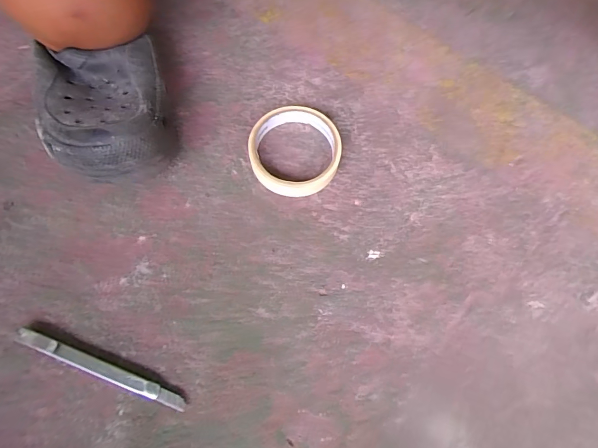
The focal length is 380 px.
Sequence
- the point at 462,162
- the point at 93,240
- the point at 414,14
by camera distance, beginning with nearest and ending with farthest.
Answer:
the point at 93,240 → the point at 462,162 → the point at 414,14

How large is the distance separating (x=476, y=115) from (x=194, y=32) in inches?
12.89

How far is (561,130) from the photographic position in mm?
393

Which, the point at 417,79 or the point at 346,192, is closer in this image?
the point at 346,192

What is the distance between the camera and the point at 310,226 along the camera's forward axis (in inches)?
13.81

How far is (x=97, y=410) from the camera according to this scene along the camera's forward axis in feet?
0.957

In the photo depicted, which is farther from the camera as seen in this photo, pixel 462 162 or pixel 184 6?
pixel 184 6

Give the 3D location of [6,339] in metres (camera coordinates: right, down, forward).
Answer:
(-0.246, 0.097, 0.312)

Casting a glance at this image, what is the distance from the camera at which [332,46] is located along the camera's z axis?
428 mm

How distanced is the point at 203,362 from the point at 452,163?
0.298 metres

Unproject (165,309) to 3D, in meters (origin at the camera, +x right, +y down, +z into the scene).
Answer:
(-0.115, 0.073, 0.321)

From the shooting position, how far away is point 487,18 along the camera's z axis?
44.5 cm

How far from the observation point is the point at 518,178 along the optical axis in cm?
37.6

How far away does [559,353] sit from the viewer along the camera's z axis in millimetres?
321

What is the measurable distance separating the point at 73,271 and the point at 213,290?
12.7 centimetres

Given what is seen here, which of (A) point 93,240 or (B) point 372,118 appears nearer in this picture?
(A) point 93,240

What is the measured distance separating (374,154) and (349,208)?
0.213ft

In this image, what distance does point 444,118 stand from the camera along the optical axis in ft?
1.302

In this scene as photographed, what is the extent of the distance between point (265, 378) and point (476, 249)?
218 mm

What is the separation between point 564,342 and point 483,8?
0.377 meters

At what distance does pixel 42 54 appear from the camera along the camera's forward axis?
36.1 centimetres

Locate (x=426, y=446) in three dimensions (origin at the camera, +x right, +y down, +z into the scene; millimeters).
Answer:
(98, 172, 294)

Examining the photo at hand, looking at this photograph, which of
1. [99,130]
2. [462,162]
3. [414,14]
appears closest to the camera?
[99,130]
